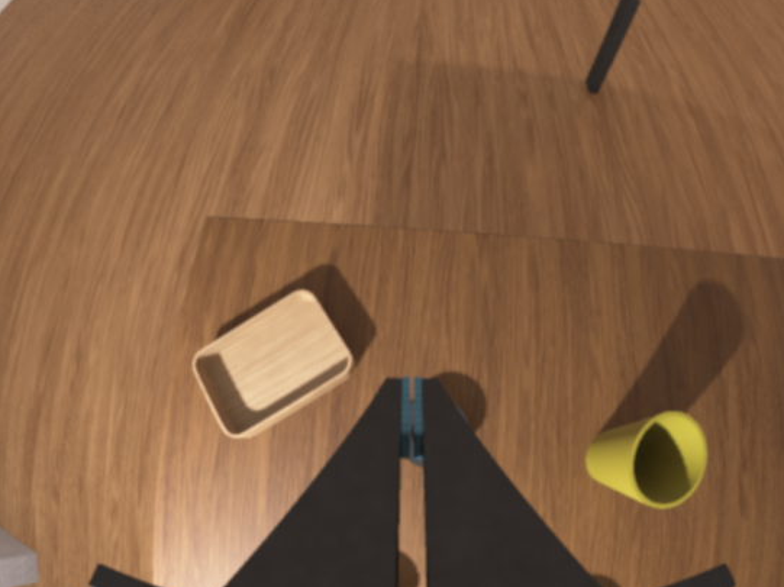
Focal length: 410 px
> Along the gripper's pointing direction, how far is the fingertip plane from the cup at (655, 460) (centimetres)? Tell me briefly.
The along-axis distance from the fingertips to the cup at (655, 460) works out to 8.4 cm.
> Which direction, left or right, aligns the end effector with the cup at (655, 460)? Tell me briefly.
To bring the tool in line with the cup at (655, 460), nudge it right.
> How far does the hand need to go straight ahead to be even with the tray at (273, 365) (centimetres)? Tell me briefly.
The gripper's remaining advance to be level with the tray at (273, 365) is 16.8 cm.
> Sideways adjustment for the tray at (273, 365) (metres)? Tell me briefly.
The TCP must translate sideways to align with the tray at (273, 365), by 0.116 m left.
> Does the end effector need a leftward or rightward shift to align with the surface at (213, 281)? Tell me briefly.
In the photo, the surface at (213, 281) is found to the left of the gripper.
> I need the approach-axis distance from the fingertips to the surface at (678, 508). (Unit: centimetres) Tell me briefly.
The gripper's remaining advance to be level with the surface at (678, 508) is 6.8 cm.
